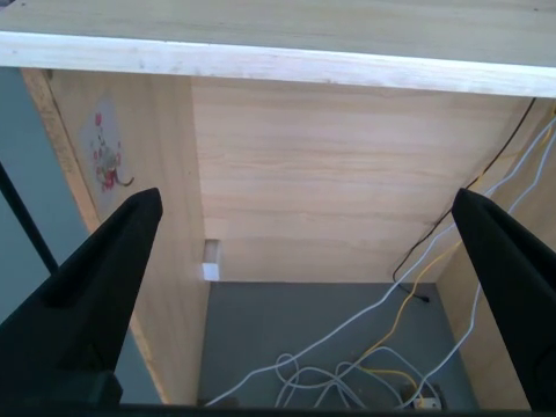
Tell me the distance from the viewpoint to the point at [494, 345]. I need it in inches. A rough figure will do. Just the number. 38
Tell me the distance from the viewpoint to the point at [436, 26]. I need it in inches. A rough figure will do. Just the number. 10
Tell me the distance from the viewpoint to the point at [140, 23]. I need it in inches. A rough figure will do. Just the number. 9
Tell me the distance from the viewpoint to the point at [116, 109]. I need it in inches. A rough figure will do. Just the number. 14
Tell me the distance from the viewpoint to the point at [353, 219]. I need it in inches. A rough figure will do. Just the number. 40
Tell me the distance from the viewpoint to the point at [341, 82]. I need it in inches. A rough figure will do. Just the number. 9
